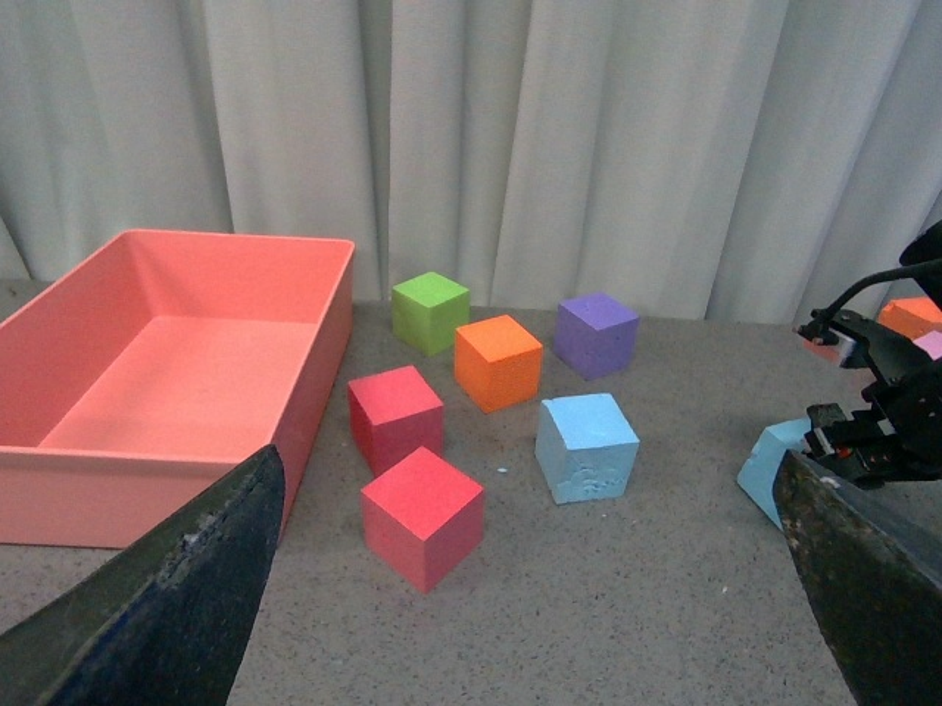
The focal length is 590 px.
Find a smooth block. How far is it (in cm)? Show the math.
Location: (423, 508)
Endpoints: (382, 474), (465, 556)
Apparent span = √((465 - 382)² + (556 - 474)²) = 117 px
Actual span ≈ 8.1 cm
Depth = focal length · actual span / apparent span = 590 · 8.1 / 117 = 40.8 cm
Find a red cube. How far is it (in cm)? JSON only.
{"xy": [398, 412], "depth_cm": 45.4}
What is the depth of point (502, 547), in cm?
42.6
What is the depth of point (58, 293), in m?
0.502
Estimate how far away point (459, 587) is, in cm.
39.6
